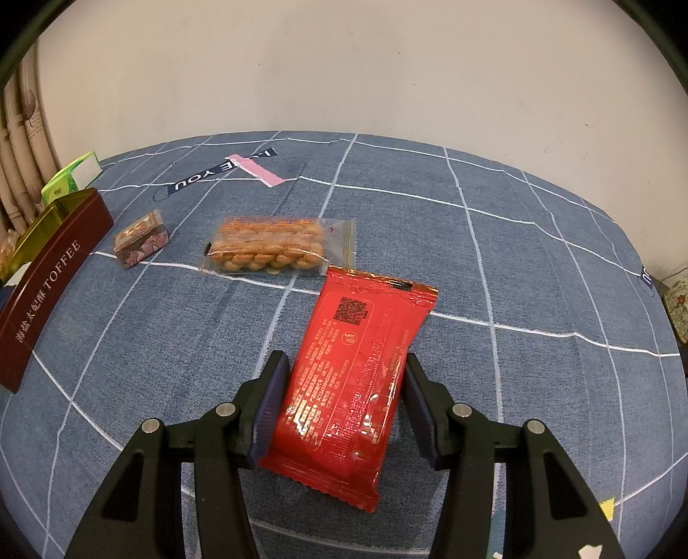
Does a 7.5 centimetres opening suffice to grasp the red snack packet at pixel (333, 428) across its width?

Yes.

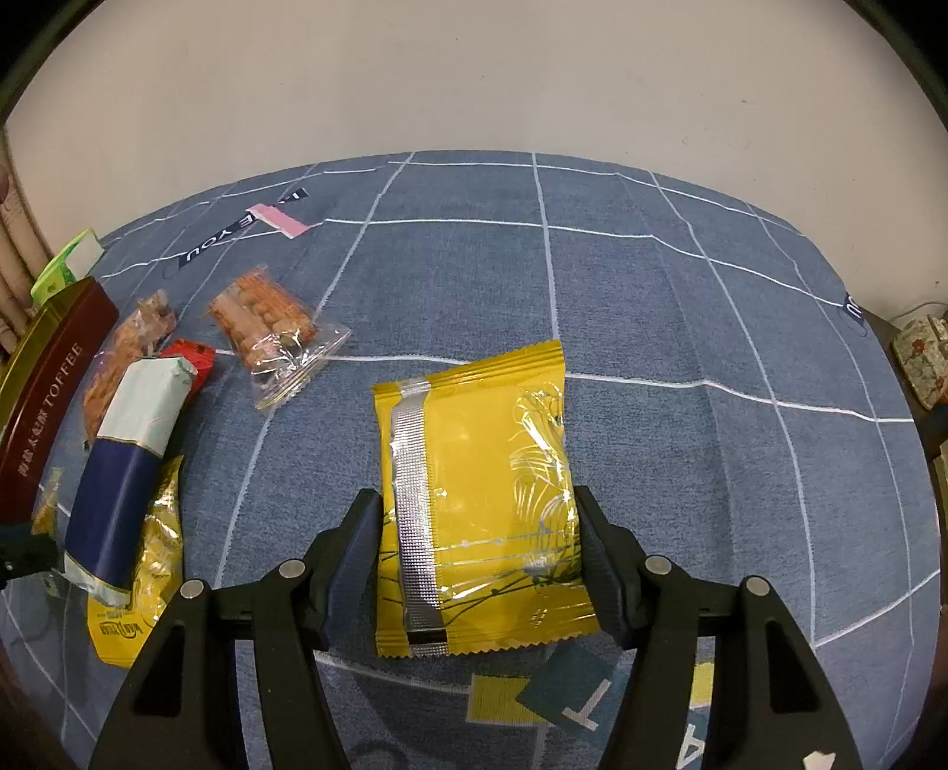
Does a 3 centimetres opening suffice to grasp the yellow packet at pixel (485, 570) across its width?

No.

